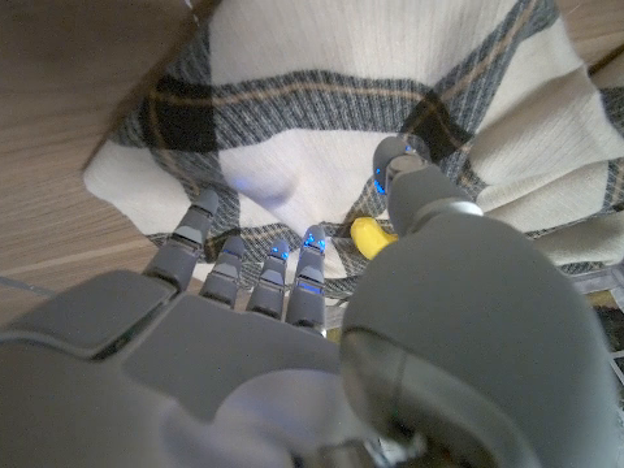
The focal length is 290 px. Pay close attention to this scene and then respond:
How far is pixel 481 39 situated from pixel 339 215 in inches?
6.93

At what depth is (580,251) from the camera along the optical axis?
0.37m

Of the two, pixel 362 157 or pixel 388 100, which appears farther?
pixel 362 157

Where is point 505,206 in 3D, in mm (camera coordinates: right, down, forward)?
(209, -27, 335)

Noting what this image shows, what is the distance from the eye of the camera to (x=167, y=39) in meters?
0.13

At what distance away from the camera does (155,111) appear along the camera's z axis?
0.14 metres

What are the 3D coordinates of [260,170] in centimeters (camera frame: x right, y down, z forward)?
(-3.5, -3.9, 19.2)

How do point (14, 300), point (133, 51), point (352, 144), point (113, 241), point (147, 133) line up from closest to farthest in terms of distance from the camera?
1. point (133, 51)
2. point (147, 133)
3. point (352, 144)
4. point (113, 241)
5. point (14, 300)

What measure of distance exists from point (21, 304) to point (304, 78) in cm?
46.4

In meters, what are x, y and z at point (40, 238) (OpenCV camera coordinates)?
(-0.241, 0.004, 0.238)

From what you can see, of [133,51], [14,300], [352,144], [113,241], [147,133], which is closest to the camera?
[133,51]

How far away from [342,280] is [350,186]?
0.17 metres

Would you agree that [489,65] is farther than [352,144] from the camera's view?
No

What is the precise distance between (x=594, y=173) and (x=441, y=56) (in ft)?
0.78

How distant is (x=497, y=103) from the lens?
0.659 feet

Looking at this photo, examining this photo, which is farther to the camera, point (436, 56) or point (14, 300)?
point (14, 300)

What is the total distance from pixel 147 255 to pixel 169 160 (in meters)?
0.18

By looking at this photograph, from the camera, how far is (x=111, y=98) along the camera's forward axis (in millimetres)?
143

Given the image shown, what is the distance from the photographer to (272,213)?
24.7 centimetres

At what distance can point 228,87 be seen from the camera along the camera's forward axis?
5.43 inches

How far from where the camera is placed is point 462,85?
0.17 meters

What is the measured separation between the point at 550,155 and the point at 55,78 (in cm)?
30.0

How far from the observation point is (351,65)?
15.5 cm
